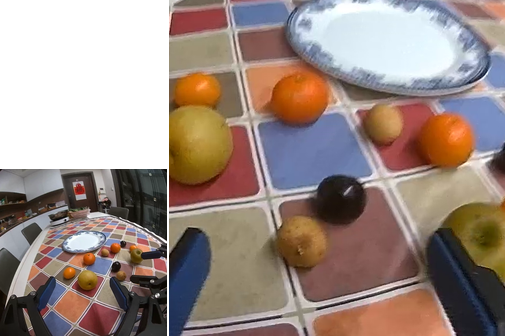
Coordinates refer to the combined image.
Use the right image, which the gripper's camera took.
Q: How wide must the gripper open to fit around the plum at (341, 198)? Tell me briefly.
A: About 32 mm, judging by the image.
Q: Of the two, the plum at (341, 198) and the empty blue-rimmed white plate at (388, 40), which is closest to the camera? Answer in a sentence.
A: The plum is closest.
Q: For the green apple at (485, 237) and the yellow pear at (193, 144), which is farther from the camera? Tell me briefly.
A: The yellow pear, I'd say.
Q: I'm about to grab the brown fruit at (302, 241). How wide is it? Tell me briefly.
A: Probably around 27 mm.
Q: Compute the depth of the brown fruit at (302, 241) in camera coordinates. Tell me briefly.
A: Estimated at 173 mm.
